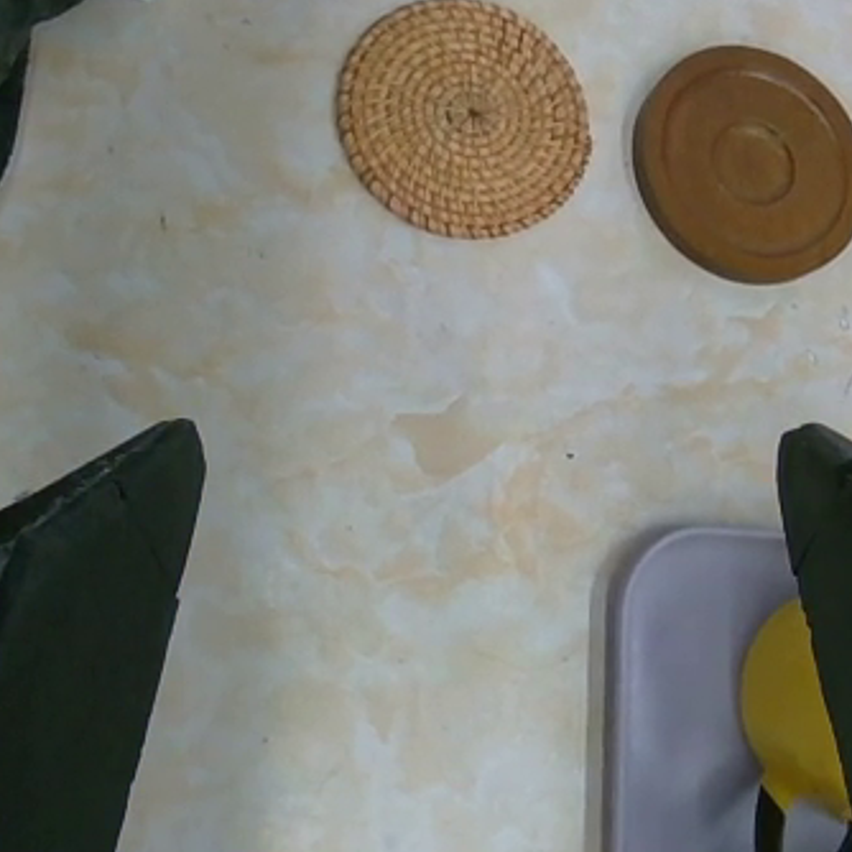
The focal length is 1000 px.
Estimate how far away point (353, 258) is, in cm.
39.1
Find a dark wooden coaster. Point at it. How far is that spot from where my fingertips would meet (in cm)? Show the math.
Where the fingertips would meet: pixel (491, 449), depth: about 14.9 cm
Dark wooden coaster: pixel (753, 177), depth: about 43.8 cm
Ahead = object depth - fingertip depth = 43.8 - 14.9 = 28.9 cm
Right of the fingertips: about 11.7 cm
Down from the fingertips: about -8.2 cm
Total distance = sqrt(ahead^2 + right^2 + down^2) = sqrt(28.9^2 + 11.7^2 + (-8.2)^2) = 32.2 cm
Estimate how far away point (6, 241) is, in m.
0.359
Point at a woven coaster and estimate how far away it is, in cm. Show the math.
Position in the image: (462, 128)
Edge pixels: (337, 117), (585, 117)
Span in pixels = 585 - 337 = 248 px
Physical span: about 10.5 cm
Distance from the camera = focal length * physical span / span in pixels = 1000 * 10.5 / 248 = 42.3 cm
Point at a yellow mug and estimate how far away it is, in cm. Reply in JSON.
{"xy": [781, 695], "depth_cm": 35.4}
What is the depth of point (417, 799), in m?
0.350
